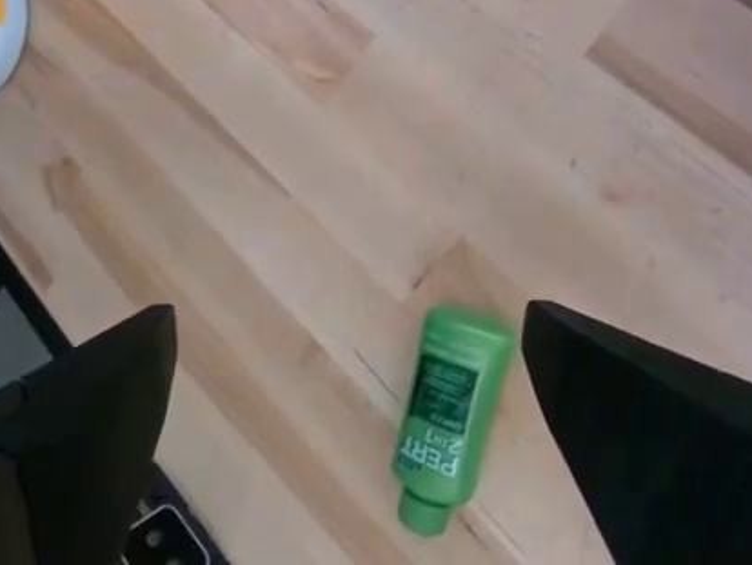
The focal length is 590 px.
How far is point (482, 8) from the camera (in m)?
0.256
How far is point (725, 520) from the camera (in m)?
0.063
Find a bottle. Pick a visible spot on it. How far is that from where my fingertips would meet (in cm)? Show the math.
Where the fingertips would meet: at (363, 337), depth ≈ 10.9 cm
Bottle: at (444, 415), depth ≈ 24.6 cm
Ahead = object depth − fingertip depth = 24.6 − 10.9 = 13.7 cm
Right of the fingertips ≈ 4.7 cm
Down from the fingertips ≈ 5.6 cm
Total distance = √(ahead² + right² + down²) = √(13.7² + 4.7² + 5.6²) = 15.5 cm
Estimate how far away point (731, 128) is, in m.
0.215
